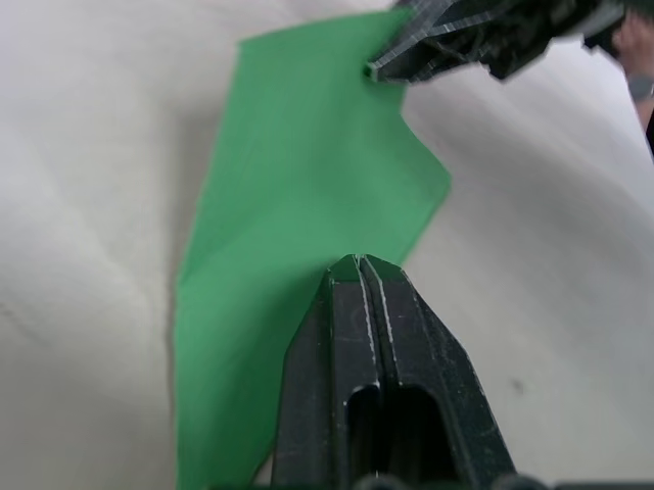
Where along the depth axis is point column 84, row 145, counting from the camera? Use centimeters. 9.1 cm
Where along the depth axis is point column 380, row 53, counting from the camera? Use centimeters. 12.0 cm
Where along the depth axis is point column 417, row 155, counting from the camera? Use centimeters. 14.3 cm
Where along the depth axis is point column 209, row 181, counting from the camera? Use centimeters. 9.7 cm
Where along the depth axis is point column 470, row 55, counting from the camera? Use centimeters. 13.3 cm
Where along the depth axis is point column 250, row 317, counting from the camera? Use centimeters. 8.3 cm
